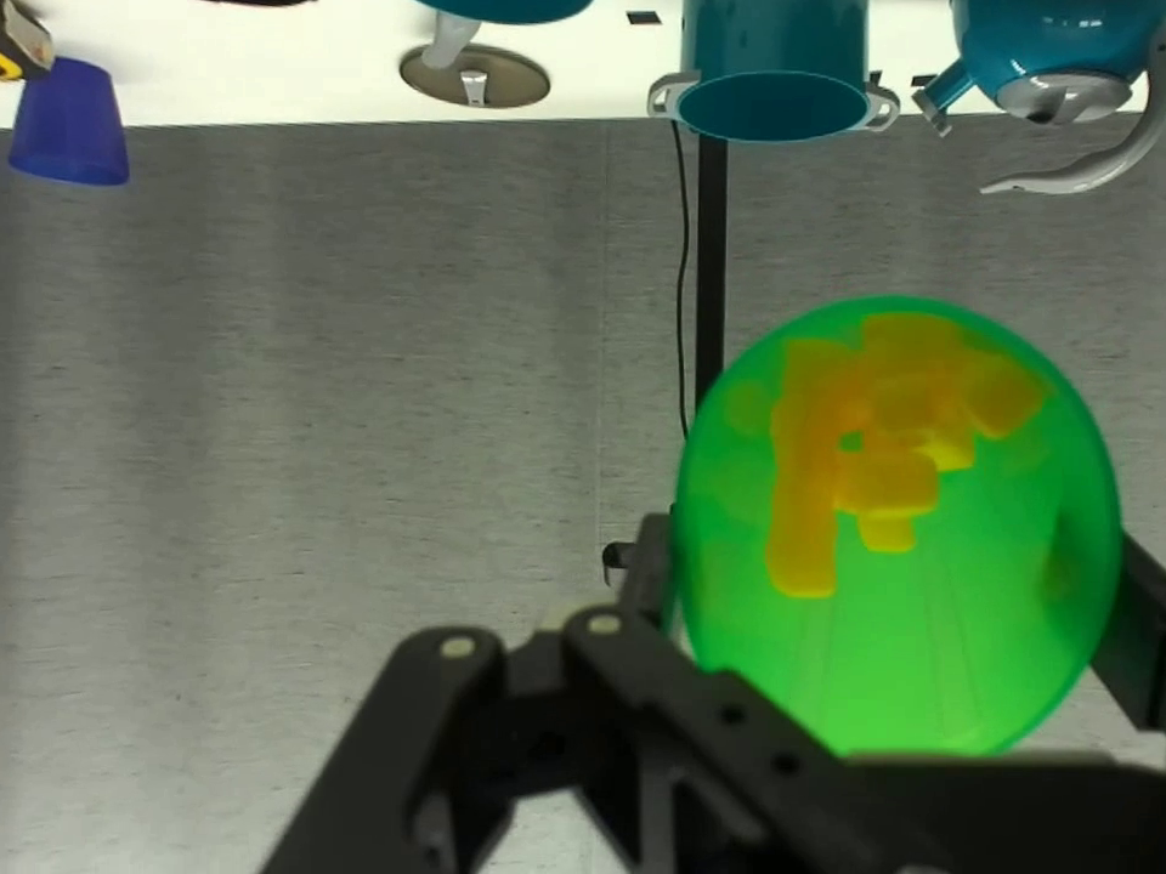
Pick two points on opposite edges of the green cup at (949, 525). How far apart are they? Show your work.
Actual span ≈ 7.3 cm
Opposite edges: (674, 525), (1121, 525)
Span in pixels = 1121 - 674 = 447 px
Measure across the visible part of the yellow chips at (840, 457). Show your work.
Actual span ≈ 4.8 cm
Opposite edges: (769, 536), (958, 328)
Span in pixels = sqrt((958 - 769)^2 + (536 - 328)^2) = 281 px
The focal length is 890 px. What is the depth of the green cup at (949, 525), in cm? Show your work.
Distance from the camera = focal length * actual span / span in pixels = 890 * 7.3 / 447 = 14.5 cm
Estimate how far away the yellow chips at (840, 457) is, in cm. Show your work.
Distance from the camera = focal length * actual span / span in pixels = 890 * 4.8 / 281 = 15.2 cm
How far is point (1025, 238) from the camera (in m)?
1.07
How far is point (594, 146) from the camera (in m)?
1.07
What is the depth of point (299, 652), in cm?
106.6
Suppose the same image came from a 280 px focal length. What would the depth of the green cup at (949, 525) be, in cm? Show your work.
Distance from the camera = focal length * actual span / span in pixels = 280 * 7.3 / 447 = 4.6 cm
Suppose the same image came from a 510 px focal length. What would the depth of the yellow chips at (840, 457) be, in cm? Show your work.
Distance from the camera = focal length * actual span / span in pixels = 510 * 4.8 / 281 = 8.7 cm
